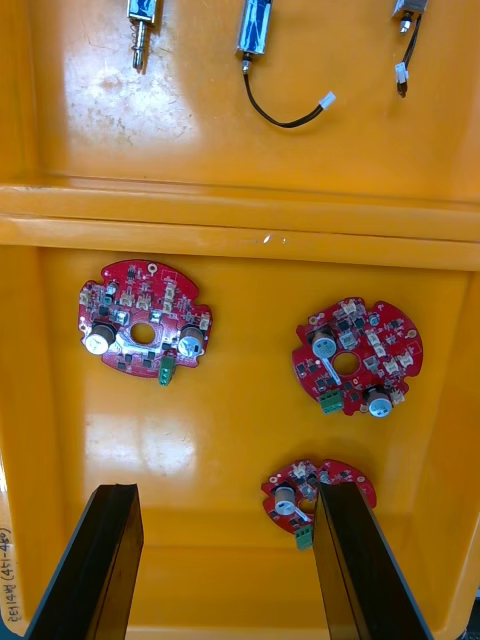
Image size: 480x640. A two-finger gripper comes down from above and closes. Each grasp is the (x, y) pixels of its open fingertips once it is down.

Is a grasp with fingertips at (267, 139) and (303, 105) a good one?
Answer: No

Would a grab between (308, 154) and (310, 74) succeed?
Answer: Yes

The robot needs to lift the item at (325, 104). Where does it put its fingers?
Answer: [[282, 147], [287, 96]]

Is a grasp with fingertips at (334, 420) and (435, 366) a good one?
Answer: Yes

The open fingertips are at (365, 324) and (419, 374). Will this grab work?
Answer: No

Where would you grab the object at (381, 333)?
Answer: [[321, 420], [430, 371]]

